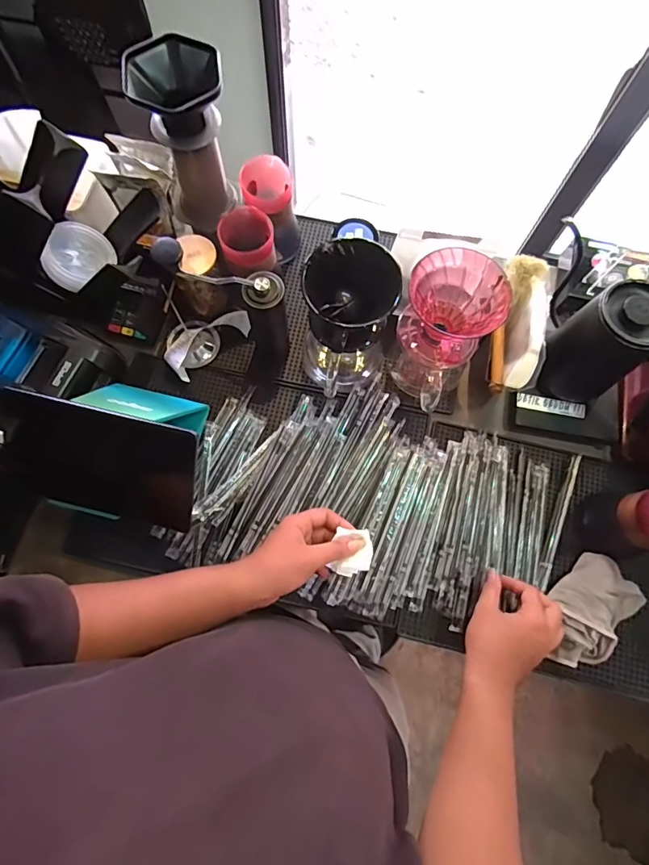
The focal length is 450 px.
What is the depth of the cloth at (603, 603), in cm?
55.6
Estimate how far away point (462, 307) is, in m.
0.500
